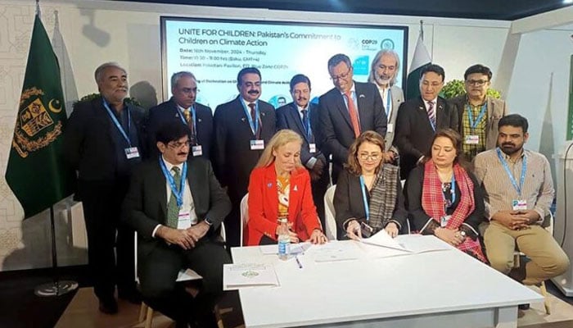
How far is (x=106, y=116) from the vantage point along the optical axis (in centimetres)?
321

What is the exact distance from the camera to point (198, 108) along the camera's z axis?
3666 mm

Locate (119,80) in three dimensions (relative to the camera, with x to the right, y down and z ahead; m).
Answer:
(-1.14, -0.57, 3.24)

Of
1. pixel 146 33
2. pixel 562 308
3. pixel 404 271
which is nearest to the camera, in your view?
pixel 404 271

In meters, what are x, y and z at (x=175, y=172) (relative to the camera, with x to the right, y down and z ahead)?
(-0.66, 0.05, 2.80)

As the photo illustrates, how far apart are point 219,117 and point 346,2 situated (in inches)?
73.1

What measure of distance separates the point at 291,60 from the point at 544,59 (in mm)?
2842

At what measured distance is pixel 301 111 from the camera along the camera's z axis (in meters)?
3.74

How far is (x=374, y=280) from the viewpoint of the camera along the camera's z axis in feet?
6.32

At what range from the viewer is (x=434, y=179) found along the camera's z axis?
118 inches

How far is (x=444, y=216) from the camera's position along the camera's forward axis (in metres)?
2.96

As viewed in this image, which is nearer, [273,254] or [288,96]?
[273,254]

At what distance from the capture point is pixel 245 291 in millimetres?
1811

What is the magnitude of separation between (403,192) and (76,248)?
2857mm

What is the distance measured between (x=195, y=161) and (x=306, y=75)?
5.57 feet

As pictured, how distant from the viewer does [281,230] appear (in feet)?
8.67

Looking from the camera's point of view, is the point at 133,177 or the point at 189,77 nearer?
the point at 133,177

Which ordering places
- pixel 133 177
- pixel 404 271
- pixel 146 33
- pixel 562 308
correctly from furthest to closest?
pixel 146 33 → pixel 562 308 → pixel 133 177 → pixel 404 271

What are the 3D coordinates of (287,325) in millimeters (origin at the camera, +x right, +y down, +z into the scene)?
(4, 531, 1558)

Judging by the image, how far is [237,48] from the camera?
402 cm

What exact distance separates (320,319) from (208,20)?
9.80ft

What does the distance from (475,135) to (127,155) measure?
2.61 metres

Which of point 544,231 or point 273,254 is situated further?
point 544,231
